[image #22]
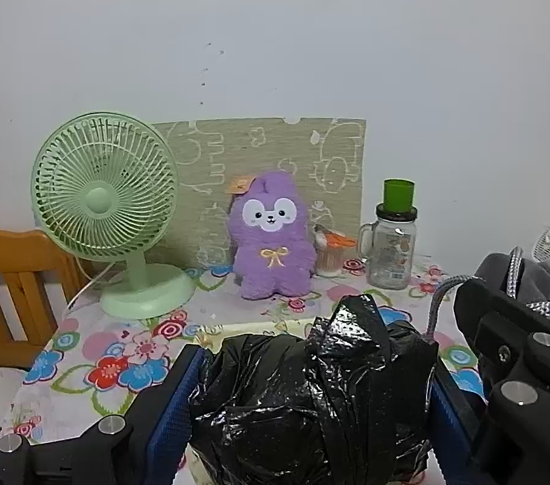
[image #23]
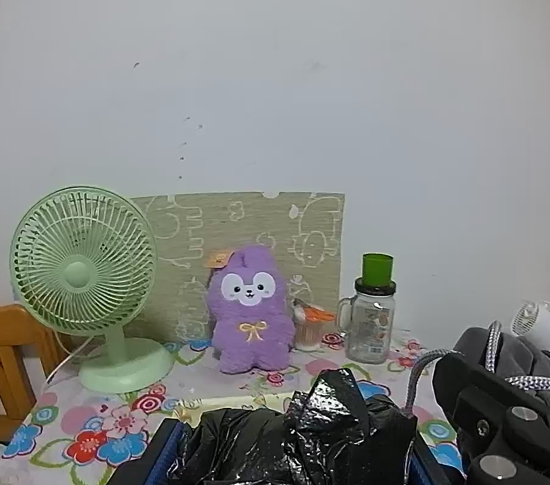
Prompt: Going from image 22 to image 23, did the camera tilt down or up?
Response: Up

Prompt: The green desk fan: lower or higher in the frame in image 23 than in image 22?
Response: Lower

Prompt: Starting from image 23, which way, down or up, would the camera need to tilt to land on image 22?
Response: Down

